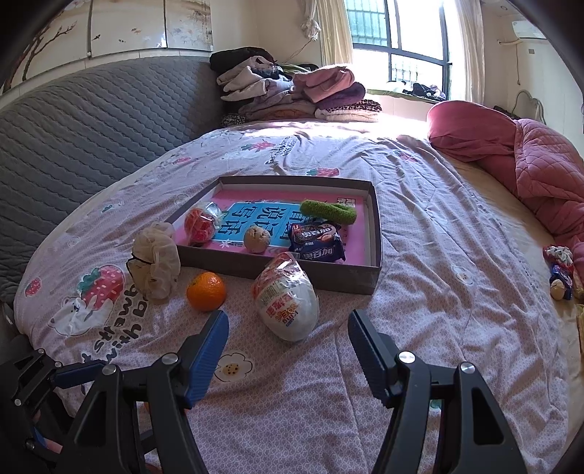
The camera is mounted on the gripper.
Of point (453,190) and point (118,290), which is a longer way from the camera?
point (453,190)
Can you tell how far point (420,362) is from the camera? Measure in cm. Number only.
6.8
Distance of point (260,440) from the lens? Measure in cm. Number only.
12.1
